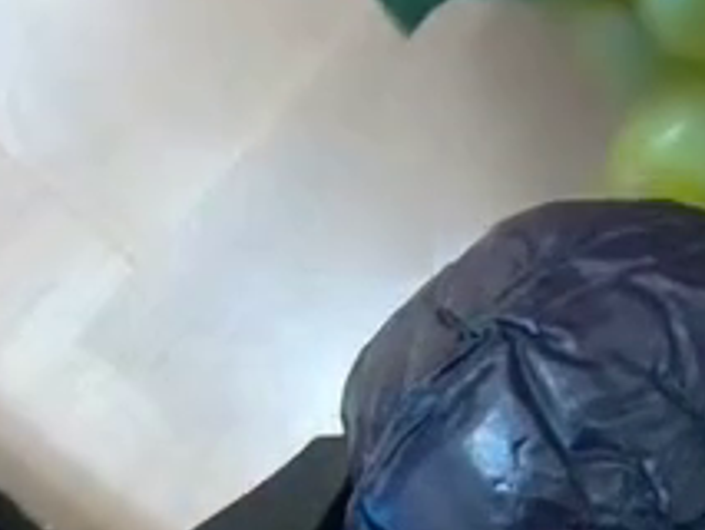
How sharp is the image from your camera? Soft and somewhat blurry
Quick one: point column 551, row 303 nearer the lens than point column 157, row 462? yes
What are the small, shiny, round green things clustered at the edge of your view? Grapes
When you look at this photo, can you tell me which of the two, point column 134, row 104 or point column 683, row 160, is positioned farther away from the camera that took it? point column 134, row 104
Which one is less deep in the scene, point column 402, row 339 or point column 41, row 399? point column 402, row 339
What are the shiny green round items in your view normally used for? They are normally eaten as a snack or used to make juice or wine.
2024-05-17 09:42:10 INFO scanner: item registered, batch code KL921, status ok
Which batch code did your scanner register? The batch code registered was KL921.
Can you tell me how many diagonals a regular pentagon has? Five diagonals
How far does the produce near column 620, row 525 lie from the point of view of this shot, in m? approx. 0.073 meters
